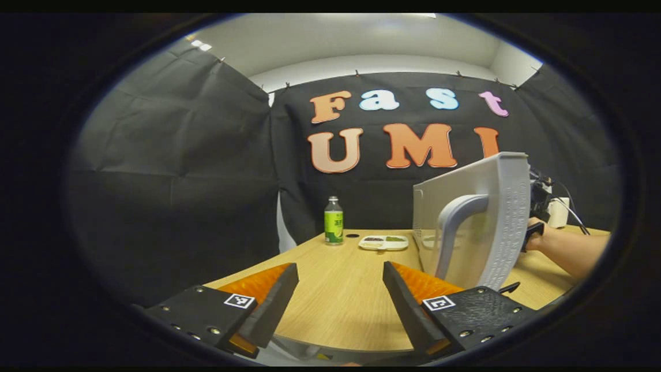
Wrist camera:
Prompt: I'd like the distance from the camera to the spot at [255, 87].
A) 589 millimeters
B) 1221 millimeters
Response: B)

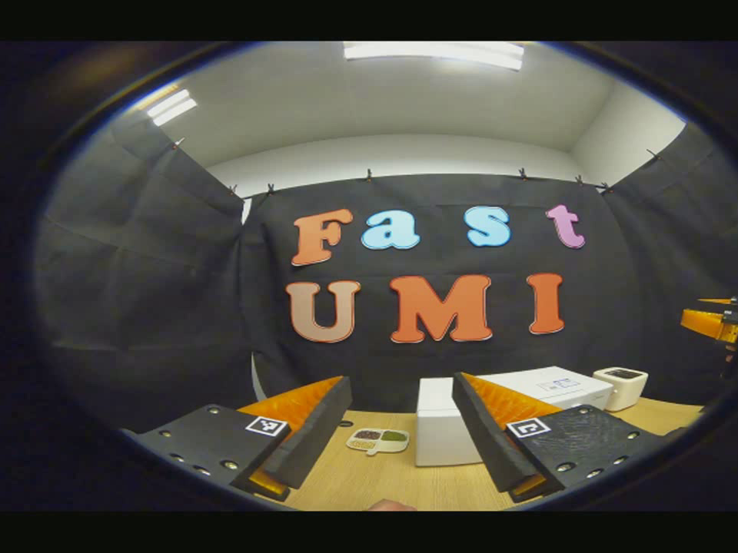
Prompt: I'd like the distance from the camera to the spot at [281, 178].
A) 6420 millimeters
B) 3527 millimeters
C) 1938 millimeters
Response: C)

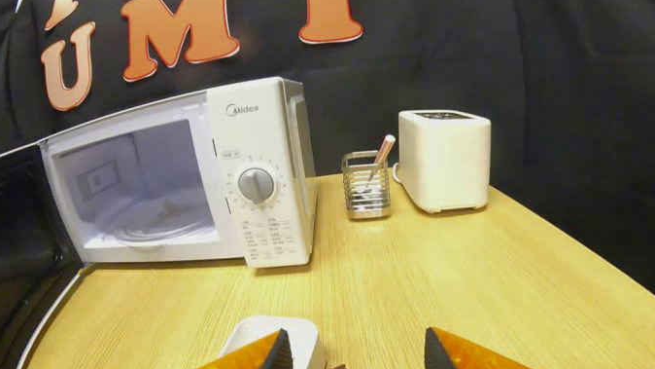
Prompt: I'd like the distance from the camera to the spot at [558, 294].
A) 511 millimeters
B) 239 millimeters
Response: B)

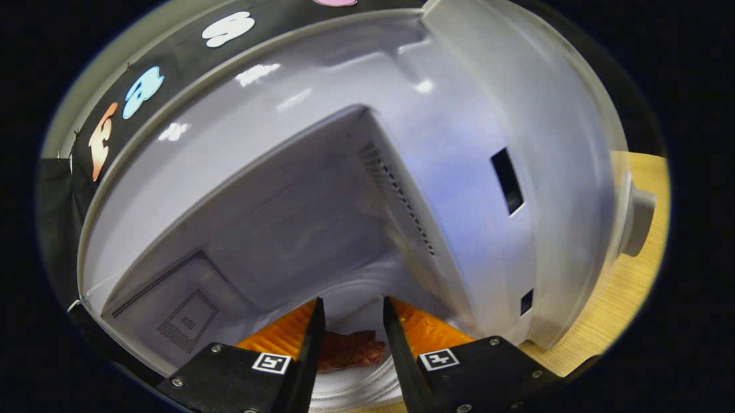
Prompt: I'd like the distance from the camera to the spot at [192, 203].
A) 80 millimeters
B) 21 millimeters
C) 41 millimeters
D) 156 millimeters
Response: C)

